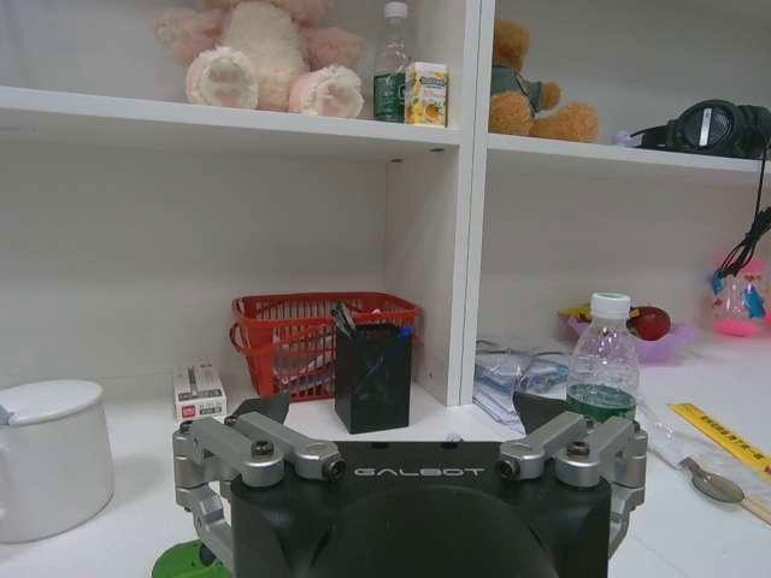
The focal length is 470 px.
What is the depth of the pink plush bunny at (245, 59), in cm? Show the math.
Actual size ≈ 21.9 cm
Edges: (177, 59), (357, 59)
Apparent size = 357 - 177 = 180 px
Distance from the camera = focal length · actual size / apparent size = 470 · 21.9 / 180 = 57.2 cm
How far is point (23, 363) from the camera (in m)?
0.644
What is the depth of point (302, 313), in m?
0.754
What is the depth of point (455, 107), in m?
0.564
